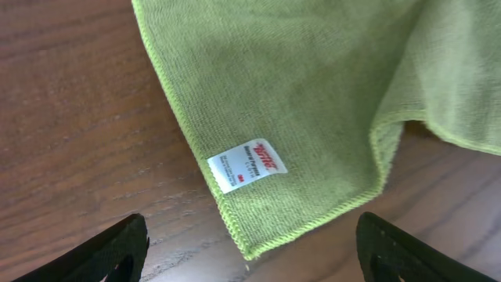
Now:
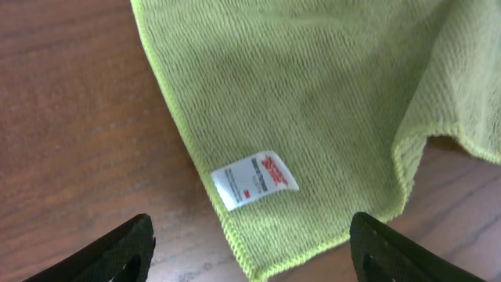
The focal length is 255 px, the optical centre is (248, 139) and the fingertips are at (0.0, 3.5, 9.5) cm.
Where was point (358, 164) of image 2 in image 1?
[341, 150]
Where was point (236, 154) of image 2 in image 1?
[230, 142]
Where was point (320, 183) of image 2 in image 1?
[307, 168]
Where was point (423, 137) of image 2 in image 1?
[397, 124]
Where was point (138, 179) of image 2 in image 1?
[141, 166]
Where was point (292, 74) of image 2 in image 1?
[280, 69]
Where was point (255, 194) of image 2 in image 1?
[248, 179]
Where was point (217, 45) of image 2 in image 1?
[212, 44]
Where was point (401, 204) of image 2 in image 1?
[379, 185]
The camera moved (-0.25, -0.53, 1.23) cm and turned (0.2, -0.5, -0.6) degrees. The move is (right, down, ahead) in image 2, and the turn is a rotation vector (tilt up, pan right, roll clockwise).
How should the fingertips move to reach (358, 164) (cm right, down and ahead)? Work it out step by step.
Match in image 1: (341, 150)
Lens distortion: small
Without the rotation = (341, 150) rotated by (-0.2, 0.5, 0.6) degrees = (343, 152)
Parallax in x = 343 − 358 = -15 px
Pixels from centre = 343 − 248 = 95 px
Depth = (focal length × move right − pixels from centre × move ahead) / parallax = (255 × (-0.25) − 95 × 1.23) / (-15) = (-63.75 − 116.85) / (-15) = -180.6 / (-15) = 12.0 cm
Right of the camera = (x − centre x) × depth / focal length = (358 − 248) × 12.0 / 255 = 5.2 cm
Down from the camera = (y − centre y) × depth / focal length = (164 − 139) × 12.0 / 255 = 1.2 cm
Offset = (right, down, depth) − fingertips = (5.2, 1.2, 12.0) − (0.0, 3.5, 9.5) = (5.2, -2.3, 2.5) cm
Between the fingers? no
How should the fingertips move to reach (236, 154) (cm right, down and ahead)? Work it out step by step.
Match in image 1: (230, 142)
Lens distortion: small
Without the rotation = (230, 142) rotated by (-0.2, 0.5, 0.6) degrees = (232, 143)
Parallax in y = 143 − 154 = -11 px
Pixels from centre = 143 − 139 = 4 px
Depth = (focal length × move down − pixels from centre × move ahead) / parallax = (255 × (-0.53) − 4 × 1.23) / (-11) = (-135.15 − 4.92) / (-11) = -140.07 / (-11) = 12.7 cm
Right of the camera = (x − centre x) × depth / focal length = (236 − 248) × 12.7 / 255 = -0.6 cm
Down from the camera = (y − centre y) × depth / focal length = (154 − 139) × 12.7 / 255 = 0.7 cm
Offset = (right, down, depth) − fingertips = (-0.6, 0.7, 12.7) − (0.0, 3.5, 9.5) = (-0.6, -2.8, 3.2) cm
Between the fingers? no
